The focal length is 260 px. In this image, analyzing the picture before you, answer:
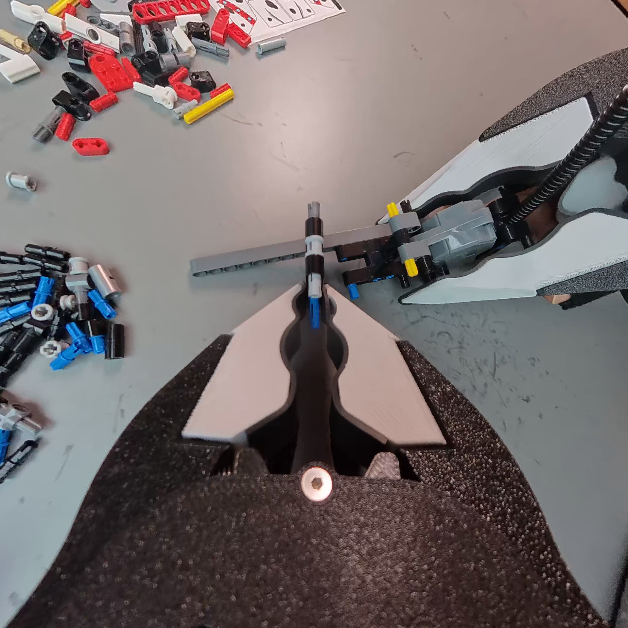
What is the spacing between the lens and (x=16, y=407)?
111mm

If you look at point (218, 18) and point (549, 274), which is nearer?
point (549, 274)

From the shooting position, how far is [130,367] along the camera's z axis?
0.127 metres

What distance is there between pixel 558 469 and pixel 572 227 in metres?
0.158

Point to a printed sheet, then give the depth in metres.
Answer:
(282, 13), 0.205 metres

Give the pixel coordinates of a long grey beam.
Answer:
[250, 261]

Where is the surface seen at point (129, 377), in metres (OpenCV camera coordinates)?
(-0.088, 0.031, 0.126)

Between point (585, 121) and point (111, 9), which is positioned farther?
point (111, 9)

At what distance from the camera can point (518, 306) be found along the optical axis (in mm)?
198

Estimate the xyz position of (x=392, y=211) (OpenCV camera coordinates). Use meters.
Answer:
(0.043, -0.056, 0.144)

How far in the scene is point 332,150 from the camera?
0.188m

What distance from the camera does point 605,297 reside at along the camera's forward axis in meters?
0.223

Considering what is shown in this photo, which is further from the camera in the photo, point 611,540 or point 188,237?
point 611,540

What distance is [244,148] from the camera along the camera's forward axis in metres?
0.171

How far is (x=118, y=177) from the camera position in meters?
0.146

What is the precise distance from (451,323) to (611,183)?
0.328 feet

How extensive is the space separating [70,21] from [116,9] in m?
0.036

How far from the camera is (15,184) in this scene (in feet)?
0.420

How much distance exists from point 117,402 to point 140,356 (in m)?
0.022
